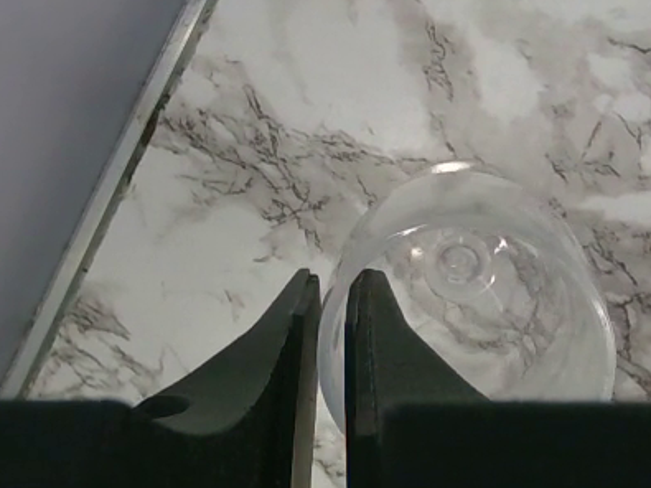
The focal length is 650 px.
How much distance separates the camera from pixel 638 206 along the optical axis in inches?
11.88

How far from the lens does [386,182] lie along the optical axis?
333mm

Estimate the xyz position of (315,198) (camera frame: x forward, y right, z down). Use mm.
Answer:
(344, -5, -24)

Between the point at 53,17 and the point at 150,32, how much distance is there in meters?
0.074

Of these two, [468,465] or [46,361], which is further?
[46,361]

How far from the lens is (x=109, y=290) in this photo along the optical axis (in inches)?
14.84

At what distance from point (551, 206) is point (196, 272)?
0.629 feet

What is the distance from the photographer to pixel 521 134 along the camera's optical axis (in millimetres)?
315

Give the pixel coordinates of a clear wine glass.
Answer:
[480,295]

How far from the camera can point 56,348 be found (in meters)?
0.387

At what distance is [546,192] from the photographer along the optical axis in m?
0.312

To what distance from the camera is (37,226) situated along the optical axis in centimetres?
38.2

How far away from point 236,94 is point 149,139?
0.058 meters

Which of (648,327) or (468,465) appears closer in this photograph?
(468,465)

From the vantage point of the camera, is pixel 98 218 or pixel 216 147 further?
pixel 98 218

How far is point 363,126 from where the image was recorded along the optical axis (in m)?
0.336

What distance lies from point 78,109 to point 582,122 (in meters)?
0.269

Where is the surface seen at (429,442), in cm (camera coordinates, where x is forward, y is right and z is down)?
(3.2, 0.5, 1.0)
